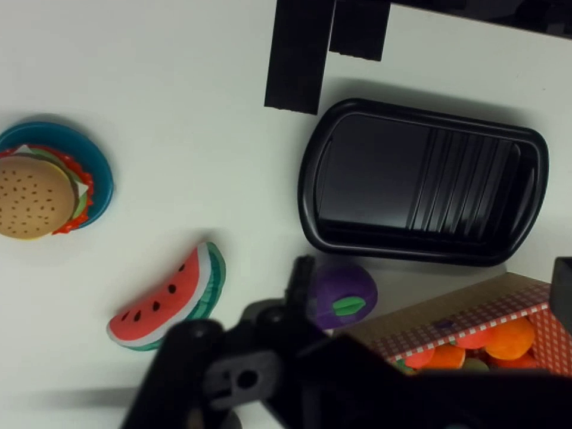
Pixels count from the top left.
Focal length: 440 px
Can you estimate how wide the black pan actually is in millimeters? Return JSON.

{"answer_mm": 153}

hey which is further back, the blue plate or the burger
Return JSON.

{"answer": "blue plate"}

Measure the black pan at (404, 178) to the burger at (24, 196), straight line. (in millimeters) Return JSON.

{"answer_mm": 336}

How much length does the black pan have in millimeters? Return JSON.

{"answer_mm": 257}

